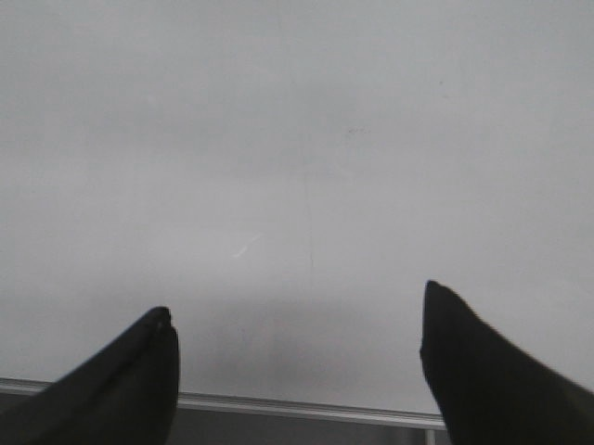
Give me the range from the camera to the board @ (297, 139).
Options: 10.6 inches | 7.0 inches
10.6 inches
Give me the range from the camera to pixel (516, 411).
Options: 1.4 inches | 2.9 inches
2.9 inches
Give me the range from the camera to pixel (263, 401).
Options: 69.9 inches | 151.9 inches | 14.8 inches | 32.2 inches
14.8 inches
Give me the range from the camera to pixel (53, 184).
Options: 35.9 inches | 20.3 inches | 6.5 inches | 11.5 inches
11.5 inches
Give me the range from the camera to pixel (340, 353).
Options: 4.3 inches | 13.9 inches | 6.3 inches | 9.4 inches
13.9 inches
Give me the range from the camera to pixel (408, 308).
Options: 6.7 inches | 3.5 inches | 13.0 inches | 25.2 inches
13.0 inches
